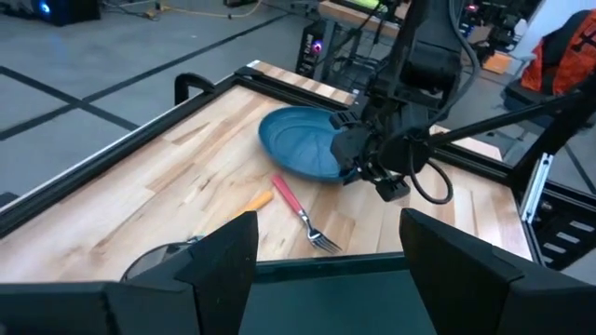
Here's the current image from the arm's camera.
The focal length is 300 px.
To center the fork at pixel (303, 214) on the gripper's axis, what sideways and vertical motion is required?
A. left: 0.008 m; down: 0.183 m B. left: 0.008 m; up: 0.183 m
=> A
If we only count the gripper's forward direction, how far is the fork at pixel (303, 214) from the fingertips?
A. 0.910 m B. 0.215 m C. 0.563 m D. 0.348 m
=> D
